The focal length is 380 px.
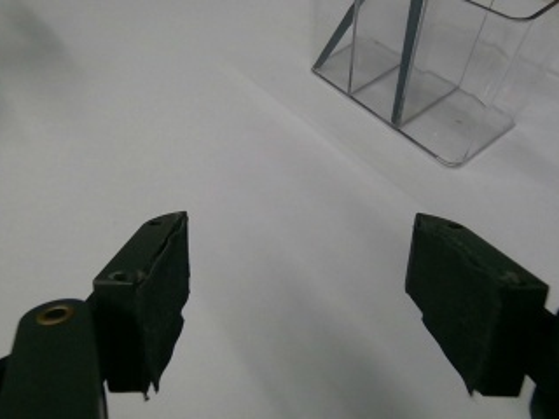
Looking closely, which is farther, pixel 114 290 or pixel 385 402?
pixel 385 402

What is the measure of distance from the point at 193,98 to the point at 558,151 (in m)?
0.229

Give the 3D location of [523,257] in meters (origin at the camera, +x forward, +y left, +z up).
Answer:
(0.183, -0.115, -0.023)

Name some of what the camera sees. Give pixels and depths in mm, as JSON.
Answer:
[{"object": "holder", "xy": [451, 96], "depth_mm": 191}, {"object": "stick", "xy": [406, 60], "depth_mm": 198}]

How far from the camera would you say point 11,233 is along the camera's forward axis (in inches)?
8.71

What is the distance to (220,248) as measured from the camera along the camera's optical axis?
0.201 m

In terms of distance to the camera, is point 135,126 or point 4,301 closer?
point 4,301

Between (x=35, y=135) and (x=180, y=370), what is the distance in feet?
0.690

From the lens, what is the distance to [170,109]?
0.878 feet

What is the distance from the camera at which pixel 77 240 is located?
21.3cm

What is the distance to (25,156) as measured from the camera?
25.7cm

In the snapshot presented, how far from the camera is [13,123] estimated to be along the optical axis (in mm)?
279

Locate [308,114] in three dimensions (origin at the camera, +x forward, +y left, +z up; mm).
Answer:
(250, -19, 62)

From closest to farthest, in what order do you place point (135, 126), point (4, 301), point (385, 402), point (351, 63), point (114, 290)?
1. point (114, 290)
2. point (385, 402)
3. point (4, 301)
4. point (351, 63)
5. point (135, 126)

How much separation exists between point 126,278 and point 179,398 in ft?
0.384

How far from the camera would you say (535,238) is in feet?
0.619

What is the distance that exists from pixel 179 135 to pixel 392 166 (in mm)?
138

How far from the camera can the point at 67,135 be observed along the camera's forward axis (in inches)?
10.42
